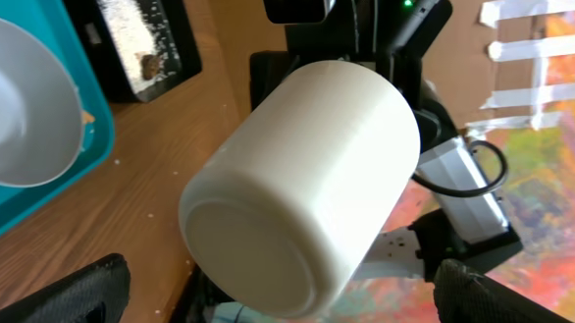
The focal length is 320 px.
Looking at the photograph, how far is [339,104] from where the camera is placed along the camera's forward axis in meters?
0.114

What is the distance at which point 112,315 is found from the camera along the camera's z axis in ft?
0.282

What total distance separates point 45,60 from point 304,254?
29.0cm

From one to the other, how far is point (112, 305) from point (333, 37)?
0.187 m

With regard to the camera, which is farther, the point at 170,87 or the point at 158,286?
the point at 170,87

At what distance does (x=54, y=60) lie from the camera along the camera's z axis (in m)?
0.262

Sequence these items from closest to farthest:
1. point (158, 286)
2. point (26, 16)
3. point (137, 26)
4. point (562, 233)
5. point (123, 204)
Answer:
point (26, 16) → point (123, 204) → point (158, 286) → point (137, 26) → point (562, 233)

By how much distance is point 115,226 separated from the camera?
368 mm

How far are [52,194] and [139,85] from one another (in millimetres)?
229

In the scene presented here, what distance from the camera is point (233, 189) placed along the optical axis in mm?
90

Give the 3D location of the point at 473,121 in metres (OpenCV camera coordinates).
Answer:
(0.562, -0.122, 0.965)

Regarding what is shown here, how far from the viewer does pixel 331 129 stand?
10.5cm

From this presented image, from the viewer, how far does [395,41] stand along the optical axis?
255mm

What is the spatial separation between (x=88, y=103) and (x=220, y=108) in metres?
0.460

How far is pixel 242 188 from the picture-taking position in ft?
0.291

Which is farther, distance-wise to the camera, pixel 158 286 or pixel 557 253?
pixel 557 253

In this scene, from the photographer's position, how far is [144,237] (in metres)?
0.419

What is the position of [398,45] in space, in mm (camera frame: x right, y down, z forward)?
(90, -94, 257)

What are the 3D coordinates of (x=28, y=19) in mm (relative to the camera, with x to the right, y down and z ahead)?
(-245, -135, 293)

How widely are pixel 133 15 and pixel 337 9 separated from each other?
40.1 cm

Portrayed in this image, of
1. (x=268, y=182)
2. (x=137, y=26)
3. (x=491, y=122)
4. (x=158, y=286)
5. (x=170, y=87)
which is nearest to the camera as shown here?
(x=268, y=182)

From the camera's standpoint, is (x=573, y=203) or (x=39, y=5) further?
(x=573, y=203)

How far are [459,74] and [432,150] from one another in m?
0.716
